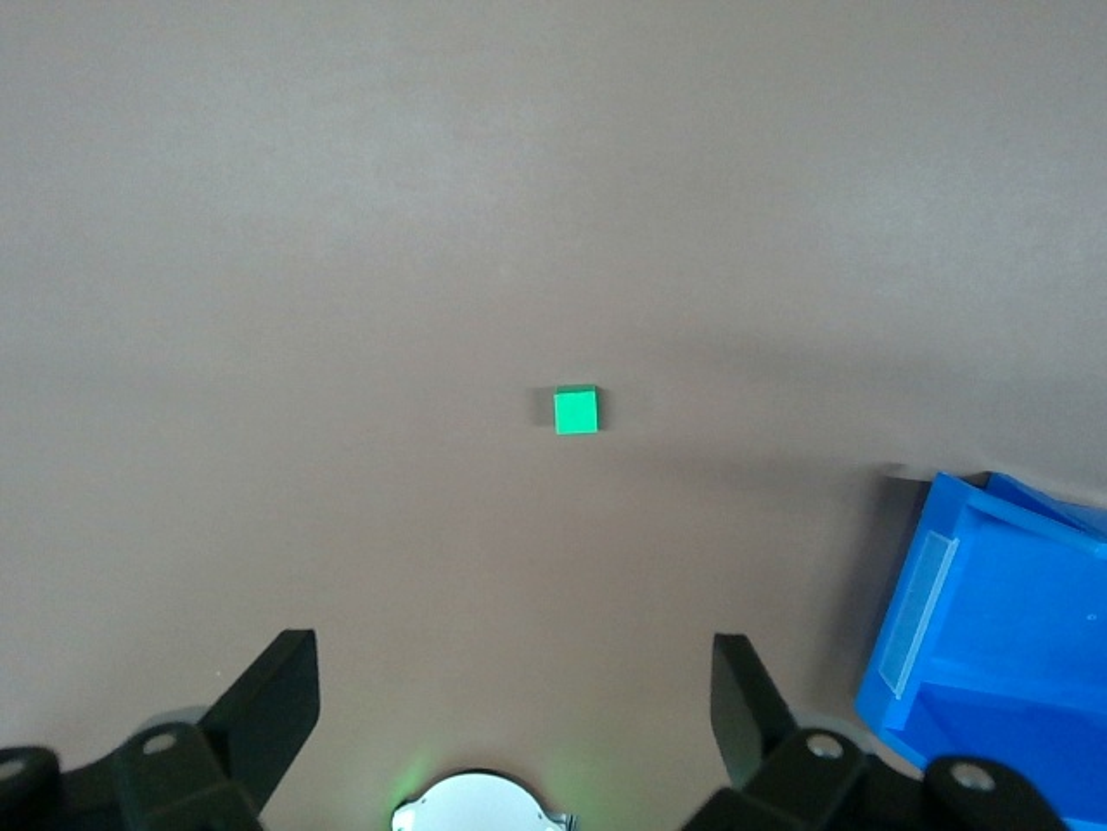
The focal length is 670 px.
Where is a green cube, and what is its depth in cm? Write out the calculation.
Pixel: (575, 402)
Endpoints: (576, 386), (576, 433)
Size in pixels = 433 - 386 = 47 px
Physical size ≈ 4.0 cm
Depth = focal length × physical size / size in pixels = 670 × 4.0 / 47 = 57.0 cm
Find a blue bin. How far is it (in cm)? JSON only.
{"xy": [990, 657], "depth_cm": 64.4}
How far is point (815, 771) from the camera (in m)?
0.099
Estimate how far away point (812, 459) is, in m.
0.603
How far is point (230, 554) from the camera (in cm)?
65.5
